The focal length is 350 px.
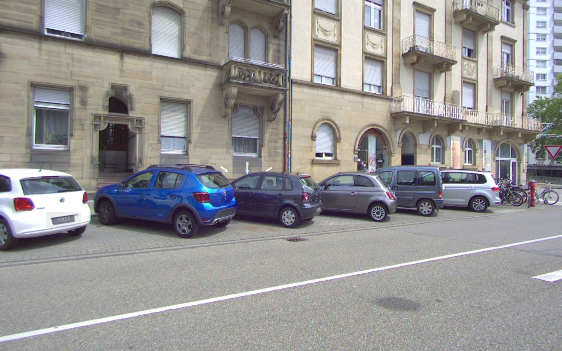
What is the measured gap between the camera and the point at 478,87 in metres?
25.6

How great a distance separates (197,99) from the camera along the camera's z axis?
14262 millimetres

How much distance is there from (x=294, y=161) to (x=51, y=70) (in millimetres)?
10366

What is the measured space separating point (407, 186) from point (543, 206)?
24.8 feet

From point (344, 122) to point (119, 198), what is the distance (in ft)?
41.9

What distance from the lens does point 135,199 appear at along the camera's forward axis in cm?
861

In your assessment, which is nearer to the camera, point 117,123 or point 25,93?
point 25,93

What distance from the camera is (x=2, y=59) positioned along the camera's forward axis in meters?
10.8

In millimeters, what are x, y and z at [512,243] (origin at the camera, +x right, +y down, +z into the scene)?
(5001, 1416, 7723)

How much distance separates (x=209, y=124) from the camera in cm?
1461

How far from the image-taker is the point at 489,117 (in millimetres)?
25545

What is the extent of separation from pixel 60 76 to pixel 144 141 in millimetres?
3466

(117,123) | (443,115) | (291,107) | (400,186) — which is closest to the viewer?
(400,186)

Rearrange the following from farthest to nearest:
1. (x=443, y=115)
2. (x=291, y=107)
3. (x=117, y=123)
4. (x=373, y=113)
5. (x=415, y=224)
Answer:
(x=443, y=115) → (x=373, y=113) → (x=291, y=107) → (x=117, y=123) → (x=415, y=224)

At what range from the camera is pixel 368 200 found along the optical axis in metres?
11.6

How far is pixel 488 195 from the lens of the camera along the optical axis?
1432cm

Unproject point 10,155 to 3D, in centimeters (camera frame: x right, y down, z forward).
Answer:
(-877, -61, 1105)

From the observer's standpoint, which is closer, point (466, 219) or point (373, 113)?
point (466, 219)

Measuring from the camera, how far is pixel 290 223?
9722 millimetres

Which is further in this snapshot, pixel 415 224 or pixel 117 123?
pixel 117 123

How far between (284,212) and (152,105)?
7.16 meters

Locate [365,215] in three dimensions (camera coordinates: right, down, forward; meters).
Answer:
(2.84, 1.30, 11.86)

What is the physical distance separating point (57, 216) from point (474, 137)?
25.9 m
